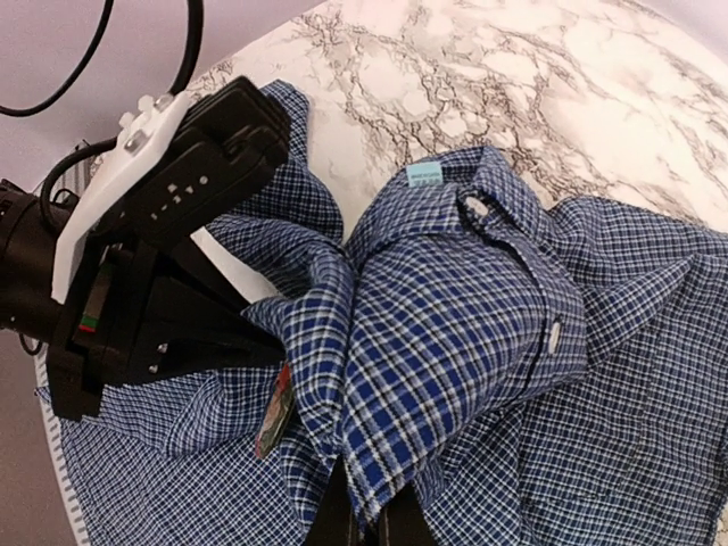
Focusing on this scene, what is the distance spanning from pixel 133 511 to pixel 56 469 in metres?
0.128

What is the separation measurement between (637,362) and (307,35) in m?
0.461

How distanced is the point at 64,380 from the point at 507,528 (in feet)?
0.729

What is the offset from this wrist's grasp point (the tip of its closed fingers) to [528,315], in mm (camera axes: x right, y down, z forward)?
(62, -35, 38)

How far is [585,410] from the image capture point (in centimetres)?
20.0

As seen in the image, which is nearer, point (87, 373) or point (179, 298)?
point (87, 373)

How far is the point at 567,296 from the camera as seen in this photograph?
0.168 metres

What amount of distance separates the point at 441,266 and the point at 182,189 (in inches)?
3.34

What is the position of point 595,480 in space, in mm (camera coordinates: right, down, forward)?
(144, 125, 180)

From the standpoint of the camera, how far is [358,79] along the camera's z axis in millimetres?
354

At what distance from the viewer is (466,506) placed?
186 mm

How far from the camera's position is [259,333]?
17.1 cm

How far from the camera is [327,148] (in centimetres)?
32.9

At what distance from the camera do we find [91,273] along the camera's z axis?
12.5cm

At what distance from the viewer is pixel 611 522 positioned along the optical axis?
0.167 metres

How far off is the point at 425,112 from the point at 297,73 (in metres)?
0.158

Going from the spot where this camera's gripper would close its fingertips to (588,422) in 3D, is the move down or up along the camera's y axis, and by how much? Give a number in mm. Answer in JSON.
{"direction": "down", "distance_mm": 38}

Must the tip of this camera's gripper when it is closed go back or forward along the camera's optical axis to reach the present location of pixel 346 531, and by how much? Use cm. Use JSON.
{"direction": "back", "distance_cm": 3.3}

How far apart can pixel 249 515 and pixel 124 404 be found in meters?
0.139

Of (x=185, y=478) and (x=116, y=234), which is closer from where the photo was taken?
(x=116, y=234)

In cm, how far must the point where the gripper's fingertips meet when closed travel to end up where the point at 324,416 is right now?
1.7

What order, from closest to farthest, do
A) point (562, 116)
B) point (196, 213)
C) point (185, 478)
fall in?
1. point (196, 213)
2. point (185, 478)
3. point (562, 116)

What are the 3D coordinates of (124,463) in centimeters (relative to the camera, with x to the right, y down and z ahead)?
(-19.2, 16.1, 26.1)

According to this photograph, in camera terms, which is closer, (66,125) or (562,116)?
(562,116)

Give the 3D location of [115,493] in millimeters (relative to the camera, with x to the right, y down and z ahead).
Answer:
(-205, 190, 255)

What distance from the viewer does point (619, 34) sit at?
299 mm

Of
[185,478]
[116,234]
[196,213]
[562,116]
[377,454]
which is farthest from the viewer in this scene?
[562,116]
